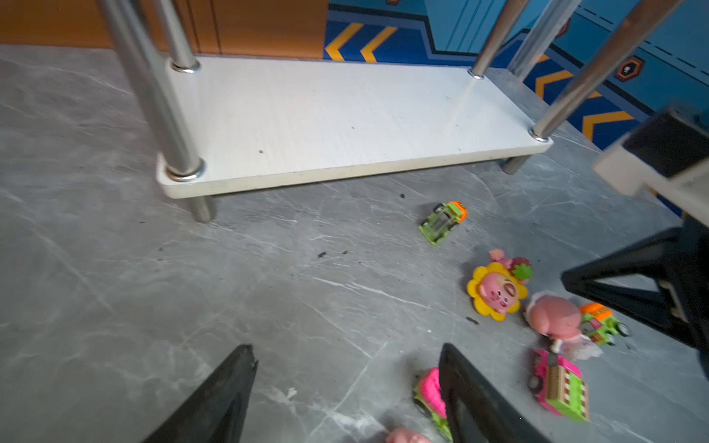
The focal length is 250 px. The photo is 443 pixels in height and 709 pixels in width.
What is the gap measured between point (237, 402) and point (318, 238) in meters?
0.200

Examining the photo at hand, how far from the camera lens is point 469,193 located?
37.0cm

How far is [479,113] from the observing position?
37.4 cm

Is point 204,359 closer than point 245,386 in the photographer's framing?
No

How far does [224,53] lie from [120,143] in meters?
0.281

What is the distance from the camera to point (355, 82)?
0.352 meters

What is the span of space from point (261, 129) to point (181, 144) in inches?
3.42

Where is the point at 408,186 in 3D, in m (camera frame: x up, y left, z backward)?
(0.040, -0.089, -0.352)

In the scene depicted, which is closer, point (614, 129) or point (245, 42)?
point (245, 42)

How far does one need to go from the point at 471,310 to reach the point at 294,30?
1.773 ft

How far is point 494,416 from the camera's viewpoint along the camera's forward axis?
0.063m

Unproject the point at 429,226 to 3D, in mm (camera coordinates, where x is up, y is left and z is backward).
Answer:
(-10, -102, -302)

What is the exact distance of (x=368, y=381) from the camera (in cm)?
21.2

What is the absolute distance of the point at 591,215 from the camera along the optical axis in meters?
0.398

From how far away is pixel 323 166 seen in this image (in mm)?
248

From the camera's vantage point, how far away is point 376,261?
276mm

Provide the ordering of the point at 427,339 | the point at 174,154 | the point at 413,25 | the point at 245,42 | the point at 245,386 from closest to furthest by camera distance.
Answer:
1. the point at 245,386
2. the point at 174,154
3. the point at 427,339
4. the point at 245,42
5. the point at 413,25
